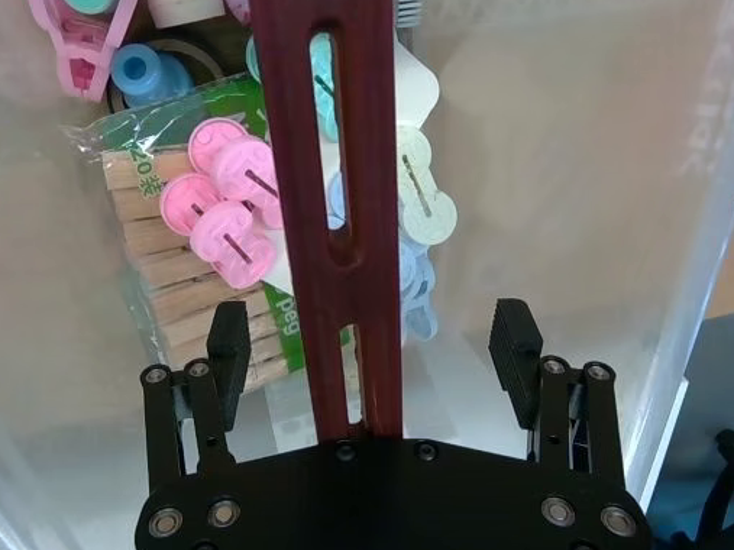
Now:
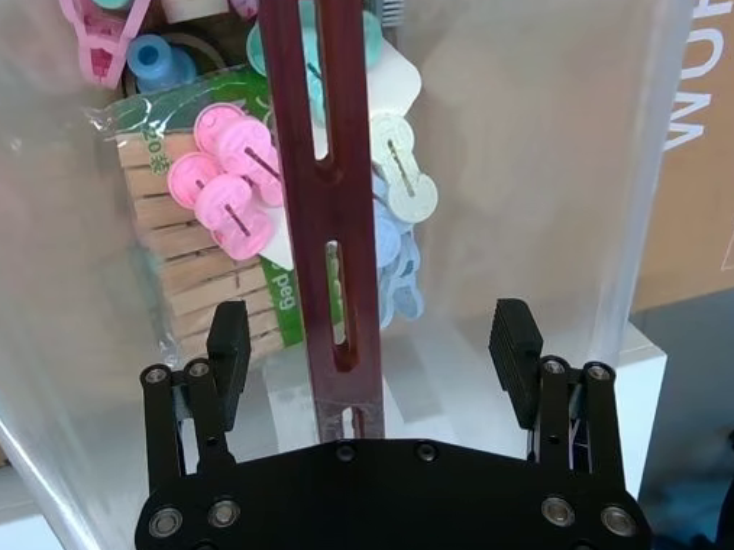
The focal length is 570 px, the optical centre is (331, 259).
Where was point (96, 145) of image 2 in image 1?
[79, 166]
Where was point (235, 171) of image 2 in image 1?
[235, 197]
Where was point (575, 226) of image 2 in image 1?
[600, 241]
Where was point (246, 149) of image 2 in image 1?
[247, 172]
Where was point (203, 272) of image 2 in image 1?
[200, 300]
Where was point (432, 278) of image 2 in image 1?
[446, 298]
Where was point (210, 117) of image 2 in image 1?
[206, 134]
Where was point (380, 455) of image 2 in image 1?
on the gripper
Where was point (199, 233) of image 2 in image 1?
[195, 259]
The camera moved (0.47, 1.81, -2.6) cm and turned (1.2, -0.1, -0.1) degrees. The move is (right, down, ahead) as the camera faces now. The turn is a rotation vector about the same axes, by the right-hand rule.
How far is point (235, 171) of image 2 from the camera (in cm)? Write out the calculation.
Match in image 1: (235, 197)
Lens distortion: small
Corrected for the turn = (235, 197) rotated by (-1.2, 0.1, 0.1) degrees = (236, 209)
Shift in y = 209 - 171 = 38 px
Pixels from centre = 209 - 259 = -50 px
Depth = (focal length * move down - pixels from centre * move ahead) / shift = (570 * 1.81 - (-50) * (-2.6)) / 38 = (1031.7 - 130) / 38 = 901.7 / 38 = 23.7 cm
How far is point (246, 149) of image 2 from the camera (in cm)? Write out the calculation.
Match in image 1: (247, 172)
Lens distortion: small
Corrected for the turn = (247, 172) rotated by (-1.2, 0.1, 0.1) degrees = (248, 184)
Shift in y = 184 - 149 = 35 px
Pixels from centre = 184 - 259 = -75 px
Depth = (focal length * move down - pixels from centre * move ahead) / shift = (570 * 1.81 - (-75) * (-2.6)) / 35 = (1031.7 - 195) / 35 = 836.7 / 35 = 23.9 cm
